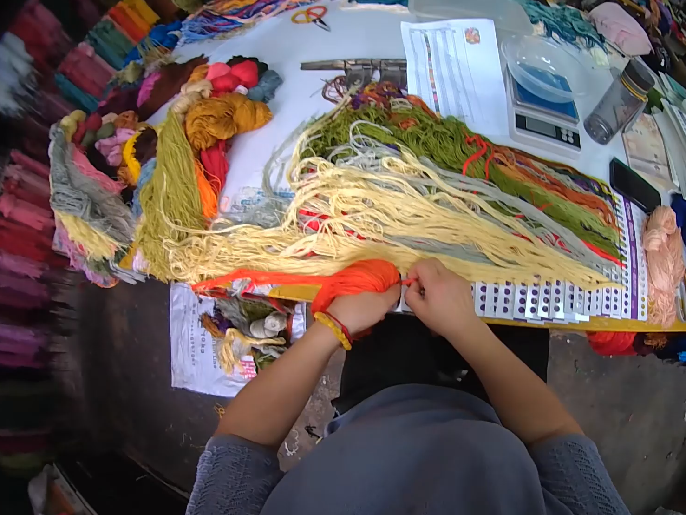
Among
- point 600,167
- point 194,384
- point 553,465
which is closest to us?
point 553,465

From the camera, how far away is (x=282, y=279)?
440 millimetres

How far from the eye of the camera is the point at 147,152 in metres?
0.51

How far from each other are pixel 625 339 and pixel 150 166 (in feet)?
4.23

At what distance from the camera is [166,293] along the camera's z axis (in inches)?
48.25

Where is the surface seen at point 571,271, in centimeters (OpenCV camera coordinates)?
(35.2, 1.8, 34.0)

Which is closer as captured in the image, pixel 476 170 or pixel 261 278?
pixel 476 170

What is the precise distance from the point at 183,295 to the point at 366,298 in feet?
3.85

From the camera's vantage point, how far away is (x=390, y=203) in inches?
15.79

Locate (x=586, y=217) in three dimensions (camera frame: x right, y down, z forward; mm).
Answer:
(402, -74, 347)

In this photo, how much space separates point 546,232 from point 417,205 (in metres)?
0.20

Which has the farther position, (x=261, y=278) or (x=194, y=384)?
(x=194, y=384)

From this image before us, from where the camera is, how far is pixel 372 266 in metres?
0.34

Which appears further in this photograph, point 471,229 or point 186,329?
point 186,329

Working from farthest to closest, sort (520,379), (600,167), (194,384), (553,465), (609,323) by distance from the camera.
(194,384) → (600,167) → (609,323) → (520,379) → (553,465)

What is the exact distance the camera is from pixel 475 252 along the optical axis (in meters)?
0.38

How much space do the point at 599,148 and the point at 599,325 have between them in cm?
36.1

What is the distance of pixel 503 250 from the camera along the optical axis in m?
0.36

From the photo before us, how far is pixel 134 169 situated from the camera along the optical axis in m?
0.53

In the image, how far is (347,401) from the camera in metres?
0.47

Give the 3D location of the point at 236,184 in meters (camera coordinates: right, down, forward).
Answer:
(-0.207, -0.140, 0.514)

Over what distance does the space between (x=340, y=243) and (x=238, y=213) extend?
0.21 m

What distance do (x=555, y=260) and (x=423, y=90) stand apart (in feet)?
1.27
